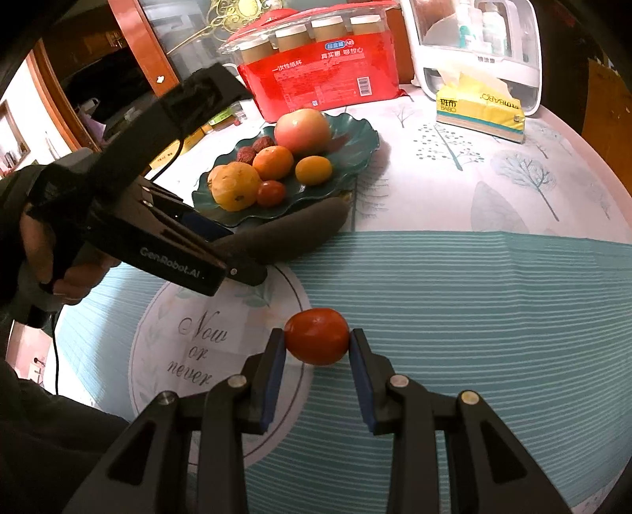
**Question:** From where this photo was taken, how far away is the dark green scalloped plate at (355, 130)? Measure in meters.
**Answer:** 0.270 meters.

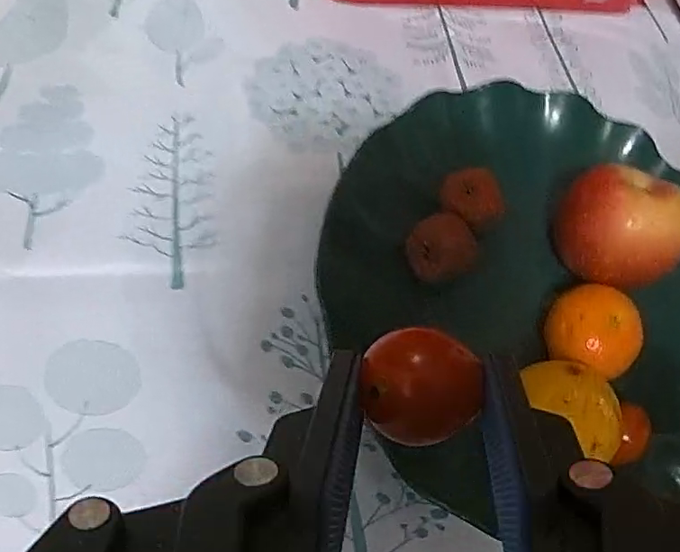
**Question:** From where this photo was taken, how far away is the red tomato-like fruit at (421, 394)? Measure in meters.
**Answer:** 0.113 meters.

